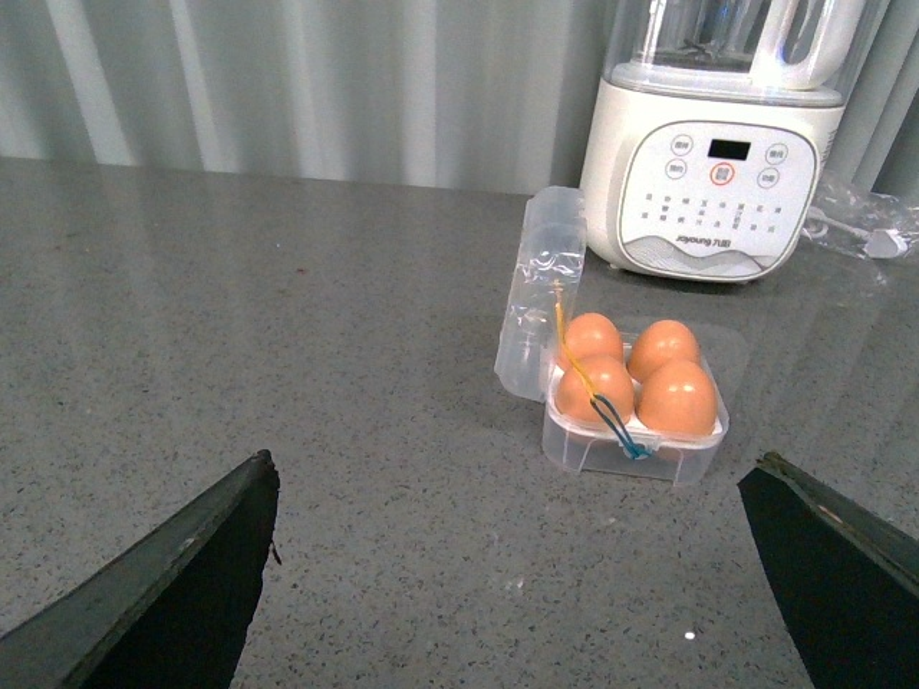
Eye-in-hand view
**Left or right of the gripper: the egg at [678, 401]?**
Right.

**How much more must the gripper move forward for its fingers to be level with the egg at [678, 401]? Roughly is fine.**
Around 7 inches.

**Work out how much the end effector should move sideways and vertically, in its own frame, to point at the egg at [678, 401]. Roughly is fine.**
4 inches to the right / 4 inches down.

